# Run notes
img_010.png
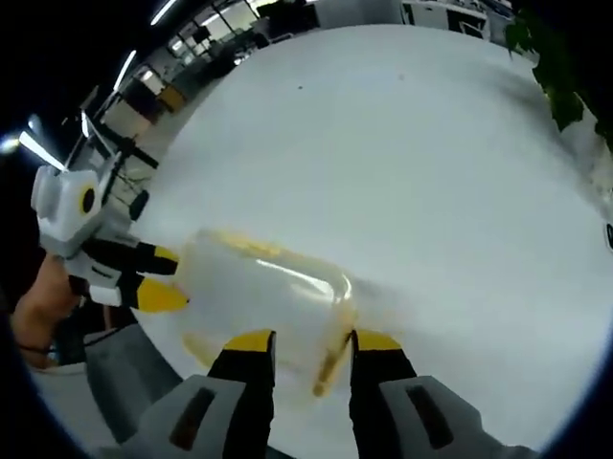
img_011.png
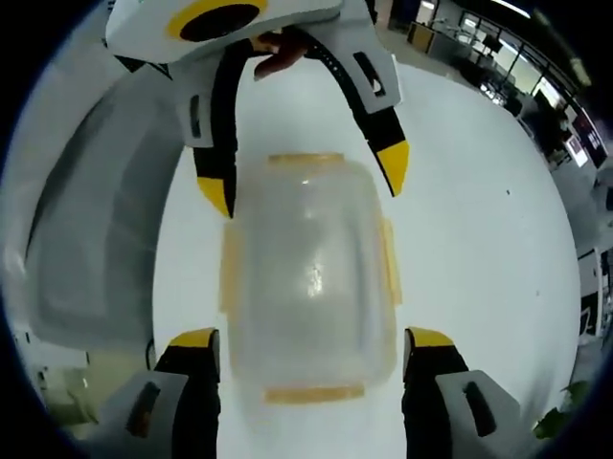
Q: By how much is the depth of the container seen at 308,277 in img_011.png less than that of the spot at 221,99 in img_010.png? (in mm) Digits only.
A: 324
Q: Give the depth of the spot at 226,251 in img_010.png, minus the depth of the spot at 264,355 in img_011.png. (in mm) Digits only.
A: 97
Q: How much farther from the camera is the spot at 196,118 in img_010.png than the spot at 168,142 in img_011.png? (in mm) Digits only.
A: 282
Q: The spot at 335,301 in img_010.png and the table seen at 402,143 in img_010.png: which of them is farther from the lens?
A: table seen at 402,143 in img_010.png
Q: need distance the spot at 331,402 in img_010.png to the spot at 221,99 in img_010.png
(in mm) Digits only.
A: 788
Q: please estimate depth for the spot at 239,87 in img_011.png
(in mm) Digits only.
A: 319
